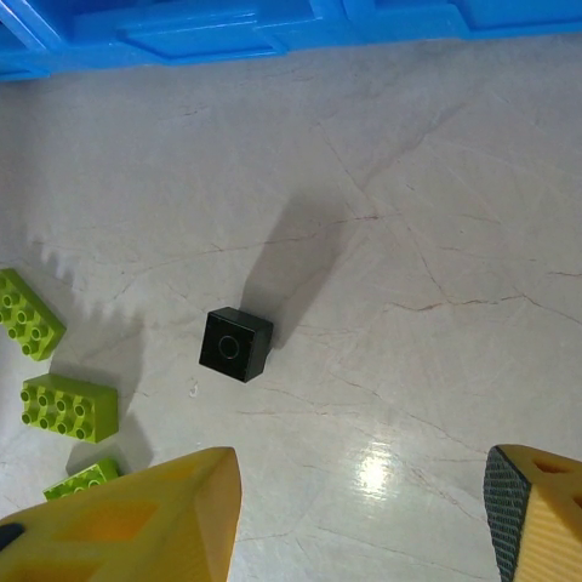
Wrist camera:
If this photo is mirrored horizontally, which side of the lime-green lego located at (30, 324) will the black cube located at (235, 340) be on, right or left?
(A) left
(B) right
(A)
If the lime-green brick located at (101, 472) were pushed toward the left edge of the photo, would it get horizontally farther from the black cube located at (235, 340)?
(A) no
(B) yes
(B)
In standard image coordinates, is the x value of the lime-green brick located at (101, 472) less than half the image width?
(A) yes
(B) no
(A)
After a quarter turn clockwise of the image, which of the lime-green brick located at (101, 472) or the lime-green lego located at (30, 324) lies closer to the right edge?
(A) the lime-green brick
(B) the lime-green lego
(B)
